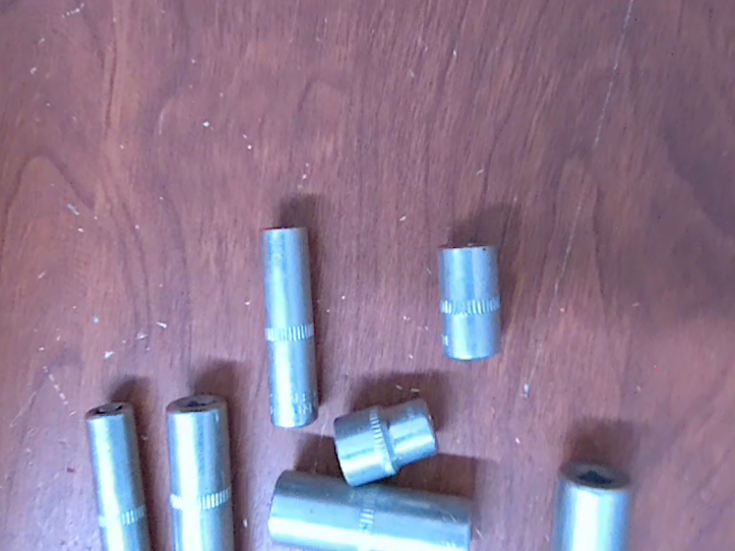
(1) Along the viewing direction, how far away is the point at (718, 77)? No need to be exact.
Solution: 15cm
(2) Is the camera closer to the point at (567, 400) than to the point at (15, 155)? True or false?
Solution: true
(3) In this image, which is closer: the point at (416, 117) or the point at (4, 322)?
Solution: the point at (416, 117)
